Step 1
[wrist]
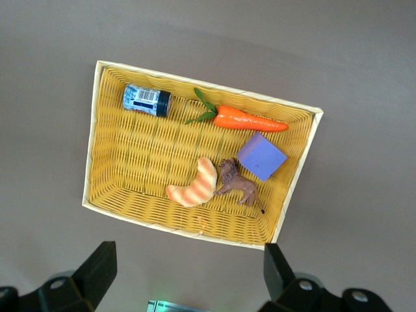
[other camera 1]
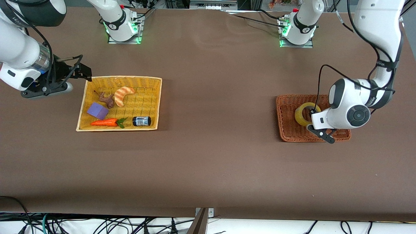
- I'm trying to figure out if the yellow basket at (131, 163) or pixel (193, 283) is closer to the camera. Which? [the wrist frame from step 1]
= yellow basket at (131, 163)
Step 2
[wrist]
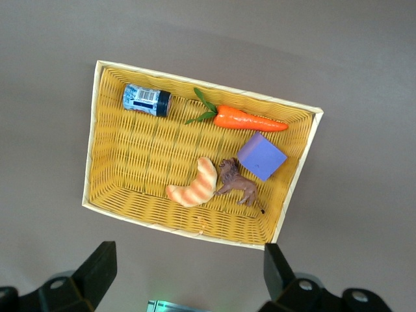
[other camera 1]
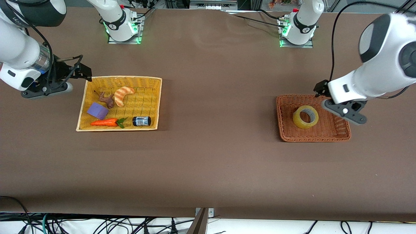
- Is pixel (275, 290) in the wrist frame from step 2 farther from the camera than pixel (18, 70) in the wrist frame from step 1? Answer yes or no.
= No
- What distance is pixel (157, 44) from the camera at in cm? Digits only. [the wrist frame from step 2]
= 45.9
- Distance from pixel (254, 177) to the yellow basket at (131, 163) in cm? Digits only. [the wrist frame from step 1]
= 25.8
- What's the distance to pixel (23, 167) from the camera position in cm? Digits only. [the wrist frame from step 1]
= 53.7
